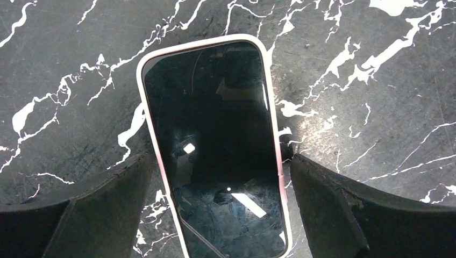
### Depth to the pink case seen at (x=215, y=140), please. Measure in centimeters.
approx. 14.2 cm

